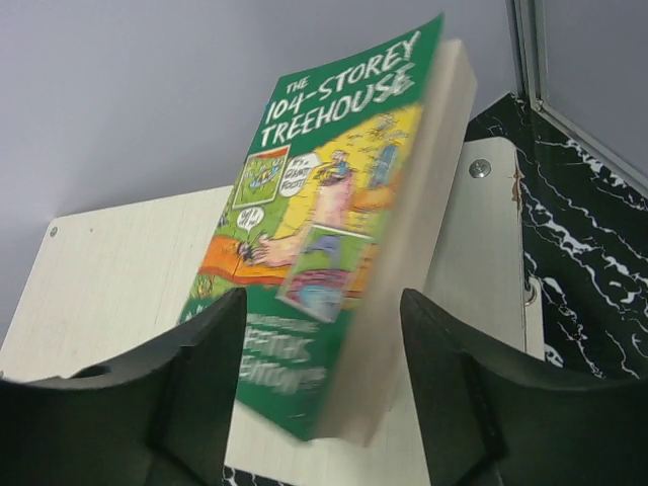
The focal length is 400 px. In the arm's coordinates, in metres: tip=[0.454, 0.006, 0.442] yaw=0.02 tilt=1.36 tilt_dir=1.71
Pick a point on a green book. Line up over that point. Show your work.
Green book: at (316, 201)
Spot straight below the gripper: (352, 315)
Gap right in the image ≈ -0.017 m
Gap up in the image ≈ 0.060 m
Image right, in the arm's axes = (cos(yaw), sin(yaw)) = (cos(0.02), sin(0.02)) = (1.000, 0.020)
Image up, in the arm's axes = (-sin(yaw), cos(yaw)) = (-0.020, 1.000)
Move = gap right × image right + gap up × image up = -0.017 × (1.000, 0.020) + 0.060 × (-0.020, 1.000) = (-0.018, 0.060) m
Target = tip + move = (0.454, 0.006) + (-0.018, 0.060) = (0.436, 0.066) m
Length of the move = √((-0.018)² + 0.060²) = 0.063 m
Lined up before moving (within 0.02 m)? 0.063 ≥ 0.02, so no
